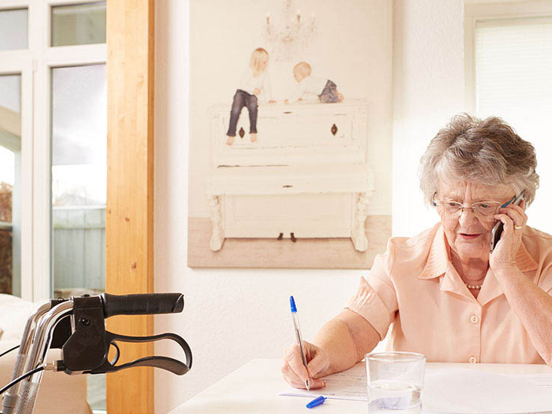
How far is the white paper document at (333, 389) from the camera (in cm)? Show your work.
Endpoints: (278, 392), (366, 392)
Actual size ~ 16.3 cm
Apparent size = 366 - 278 = 88 px
Focal length ~ 620 px
Distance = focal length * actual size / apparent size = 620 * 16.3 / 88 = 114.8 cm
